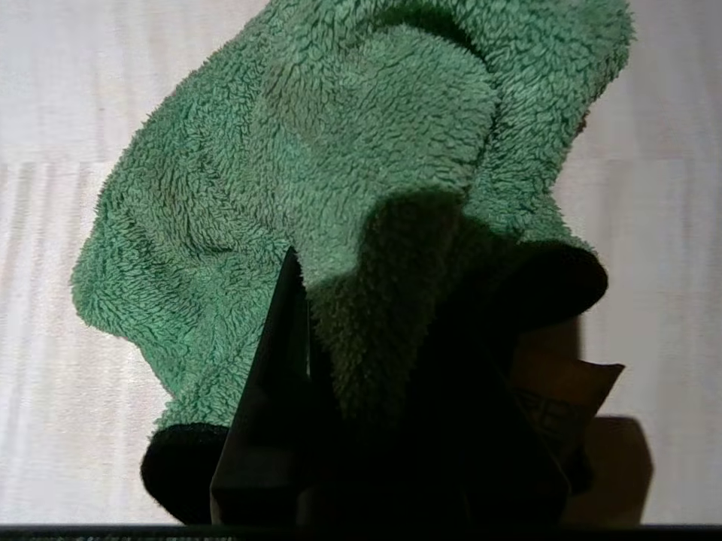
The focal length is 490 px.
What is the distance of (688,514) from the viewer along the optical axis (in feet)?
0.436

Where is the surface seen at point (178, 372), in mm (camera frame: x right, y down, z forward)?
(-46, 25, 118)

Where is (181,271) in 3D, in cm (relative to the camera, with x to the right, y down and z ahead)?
(-4.3, 0.0, 11.3)

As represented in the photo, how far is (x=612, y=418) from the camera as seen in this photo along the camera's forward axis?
0.441 feet

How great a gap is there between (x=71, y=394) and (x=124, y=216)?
0.204 ft

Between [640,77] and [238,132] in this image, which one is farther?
[640,77]

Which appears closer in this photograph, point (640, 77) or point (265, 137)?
point (265, 137)

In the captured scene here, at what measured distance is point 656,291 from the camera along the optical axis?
5.34 inches

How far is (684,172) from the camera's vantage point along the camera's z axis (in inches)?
5.40

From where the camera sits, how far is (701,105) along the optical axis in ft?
0.453

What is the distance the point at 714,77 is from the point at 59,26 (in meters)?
0.190

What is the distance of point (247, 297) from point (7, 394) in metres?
0.089

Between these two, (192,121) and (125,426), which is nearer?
(192,121)

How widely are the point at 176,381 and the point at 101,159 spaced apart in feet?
0.235

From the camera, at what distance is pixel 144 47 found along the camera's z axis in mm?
141

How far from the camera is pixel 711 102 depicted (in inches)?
5.44

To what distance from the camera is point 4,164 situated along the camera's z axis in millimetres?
139

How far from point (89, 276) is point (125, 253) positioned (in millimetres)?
12

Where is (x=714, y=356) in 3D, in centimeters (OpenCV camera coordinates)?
(9.3, 2.3, 13.4)

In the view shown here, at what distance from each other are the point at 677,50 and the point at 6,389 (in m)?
0.215

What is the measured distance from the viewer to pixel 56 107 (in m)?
0.140
